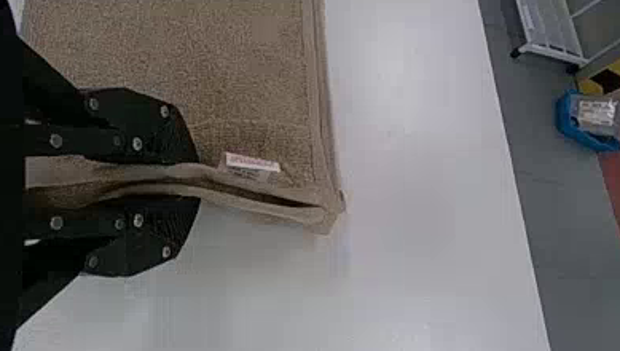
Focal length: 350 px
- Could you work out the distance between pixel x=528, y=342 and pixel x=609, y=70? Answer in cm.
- Approx. 200.3 cm
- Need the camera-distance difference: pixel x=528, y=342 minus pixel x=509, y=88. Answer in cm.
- Approx. -135.3 cm
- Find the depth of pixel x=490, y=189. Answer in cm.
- Approx. 27.5 cm
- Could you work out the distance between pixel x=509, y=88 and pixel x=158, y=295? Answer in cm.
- Approx. 179.6 cm
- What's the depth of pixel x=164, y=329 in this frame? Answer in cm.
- Approx. 17.6 cm
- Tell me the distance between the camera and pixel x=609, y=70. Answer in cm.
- Approx. 164.3 cm
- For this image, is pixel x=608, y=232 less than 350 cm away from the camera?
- Yes
